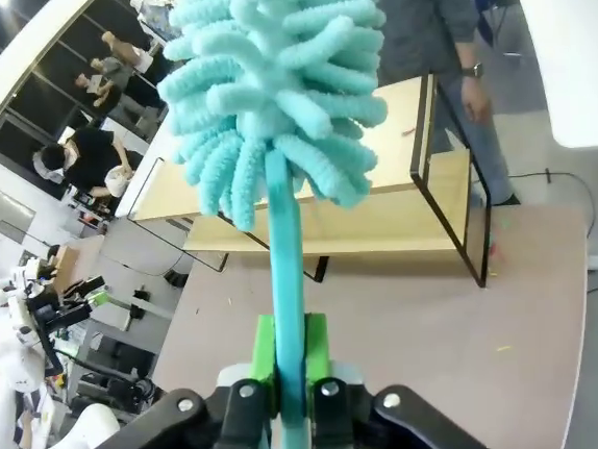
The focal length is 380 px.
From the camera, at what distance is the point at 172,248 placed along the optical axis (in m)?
3.35

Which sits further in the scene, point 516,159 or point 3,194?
point 3,194

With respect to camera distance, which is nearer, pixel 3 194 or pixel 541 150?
pixel 541 150

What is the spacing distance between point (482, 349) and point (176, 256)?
2988 mm

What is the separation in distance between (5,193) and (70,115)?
1.59 m

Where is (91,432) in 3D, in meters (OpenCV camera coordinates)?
(-0.552, 0.553, 0.785)

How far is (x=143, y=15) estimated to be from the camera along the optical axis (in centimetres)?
385.6

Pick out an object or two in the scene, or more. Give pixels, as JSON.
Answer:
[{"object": "fluffy teal chenille duster", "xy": [275, 85]}]

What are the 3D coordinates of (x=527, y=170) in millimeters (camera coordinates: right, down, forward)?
(1098, -268, 1567)

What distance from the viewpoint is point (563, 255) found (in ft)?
1.85

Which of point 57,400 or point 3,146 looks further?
point 3,146

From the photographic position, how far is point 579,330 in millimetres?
486

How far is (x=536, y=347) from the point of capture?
1.732 ft

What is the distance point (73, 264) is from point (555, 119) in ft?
9.06

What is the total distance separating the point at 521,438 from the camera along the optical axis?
0.47 meters

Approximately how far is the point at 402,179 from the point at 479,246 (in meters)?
0.35

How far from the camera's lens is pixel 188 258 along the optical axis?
3075 mm

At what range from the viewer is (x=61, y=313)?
0.63 meters
